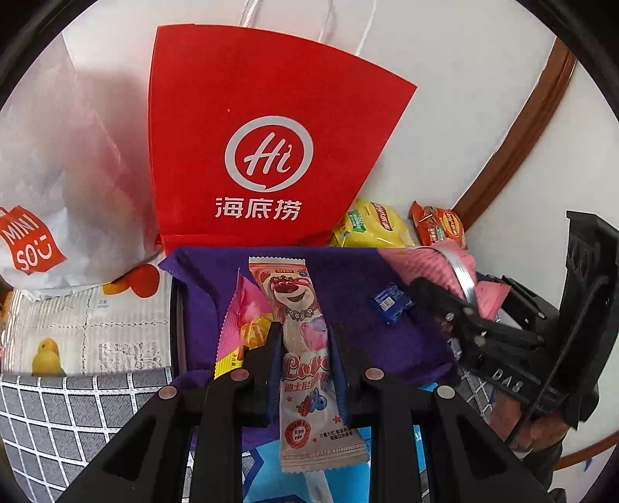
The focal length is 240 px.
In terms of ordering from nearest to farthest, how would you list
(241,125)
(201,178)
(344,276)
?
1. (241,125)
2. (201,178)
3. (344,276)

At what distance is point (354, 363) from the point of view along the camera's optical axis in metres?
0.081

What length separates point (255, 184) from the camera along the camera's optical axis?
0.738 feet

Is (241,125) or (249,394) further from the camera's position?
(241,125)

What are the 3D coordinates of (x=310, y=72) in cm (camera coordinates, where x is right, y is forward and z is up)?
(0.5, 14.1, 15.4)

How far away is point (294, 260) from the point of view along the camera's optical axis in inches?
6.02

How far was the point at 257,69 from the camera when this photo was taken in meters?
0.130

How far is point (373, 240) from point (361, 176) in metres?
0.144

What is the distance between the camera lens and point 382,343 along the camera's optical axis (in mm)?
287

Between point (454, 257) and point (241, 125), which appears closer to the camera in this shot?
point (454, 257)

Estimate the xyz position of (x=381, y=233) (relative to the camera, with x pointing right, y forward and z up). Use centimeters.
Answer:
(12.8, 38.4, 5.7)

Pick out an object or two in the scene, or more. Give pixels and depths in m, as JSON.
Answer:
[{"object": "red paper bag", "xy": [267, 155], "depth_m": 0.202}, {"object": "small blue sweet", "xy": [389, 304], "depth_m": 0.315}, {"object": "purple cloth", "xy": [348, 279], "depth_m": 0.335}, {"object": "long candy packet", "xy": [306, 348], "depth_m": 0.100}, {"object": "pink-and-yellow sweet", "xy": [248, 321], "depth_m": 0.186}]

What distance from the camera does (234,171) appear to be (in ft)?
0.677

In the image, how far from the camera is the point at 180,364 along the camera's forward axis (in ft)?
0.616

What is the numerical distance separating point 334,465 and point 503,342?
11.2 cm

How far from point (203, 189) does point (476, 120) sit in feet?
1.702

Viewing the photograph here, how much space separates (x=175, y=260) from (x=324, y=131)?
0.200 meters

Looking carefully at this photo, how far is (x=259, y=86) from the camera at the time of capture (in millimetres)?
143
